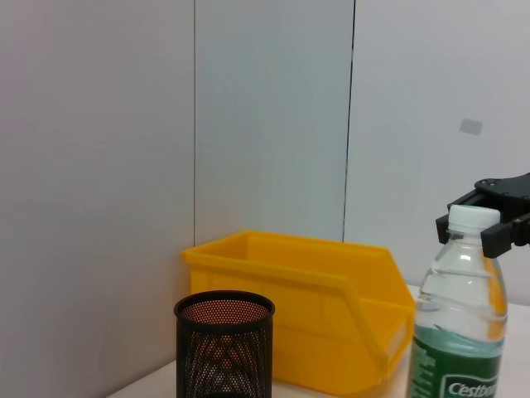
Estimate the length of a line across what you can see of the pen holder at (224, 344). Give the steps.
Real span ~ 7.6 cm
Edge pixels: (176, 344), (272, 344)
Span in the image = 272 - 176 = 96 px
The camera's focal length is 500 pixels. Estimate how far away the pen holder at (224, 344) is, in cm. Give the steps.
Depth = focal length * real span / span in the image = 500 * 7.6 / 96 = 39.6 cm
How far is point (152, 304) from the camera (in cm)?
51.8
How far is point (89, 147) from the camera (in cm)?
43.5
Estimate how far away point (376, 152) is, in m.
0.864
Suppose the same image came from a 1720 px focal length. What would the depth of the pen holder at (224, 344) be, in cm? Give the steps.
Depth = focal length * real span / span in the image = 1720 * 7.6 / 96 = 136.2 cm
